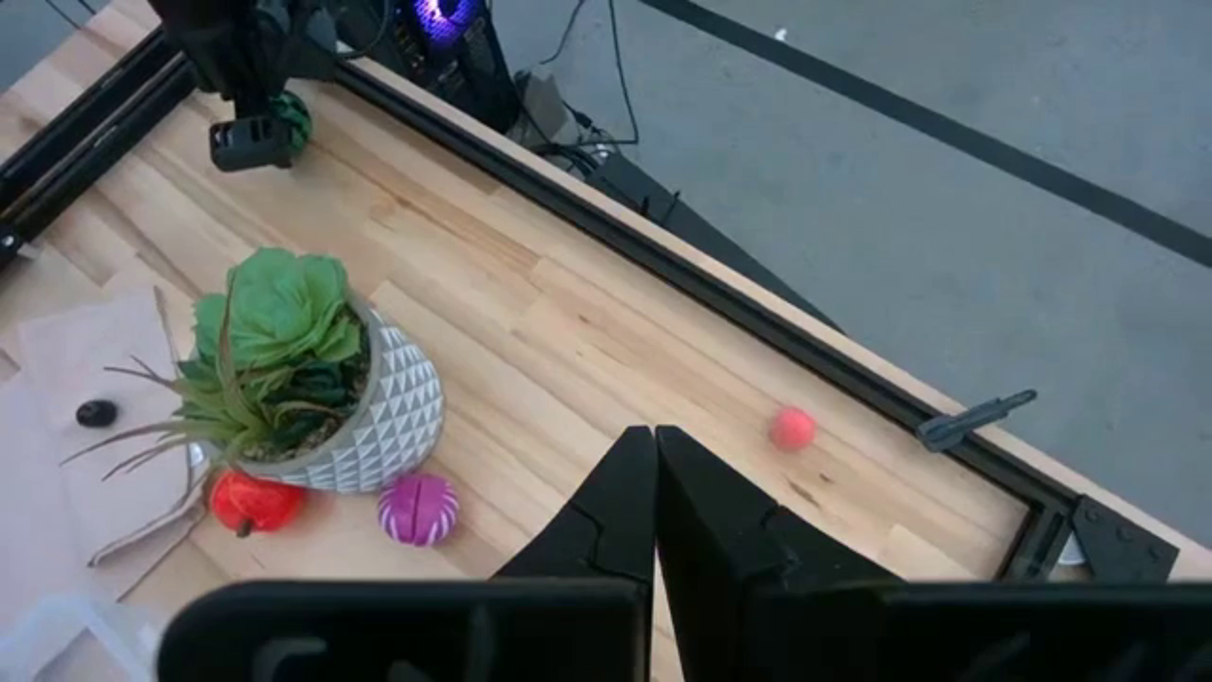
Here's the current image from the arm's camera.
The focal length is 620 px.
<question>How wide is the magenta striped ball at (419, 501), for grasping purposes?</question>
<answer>53 mm</answer>
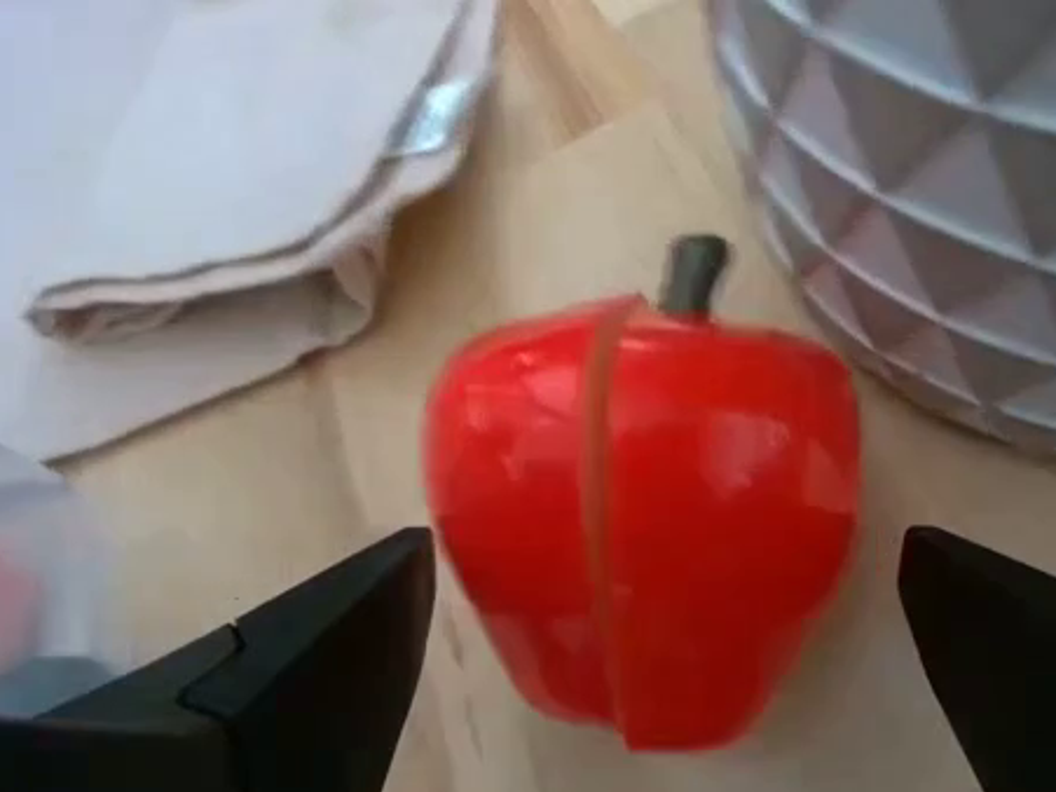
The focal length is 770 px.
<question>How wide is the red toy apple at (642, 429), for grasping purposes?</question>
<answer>52 mm</answer>
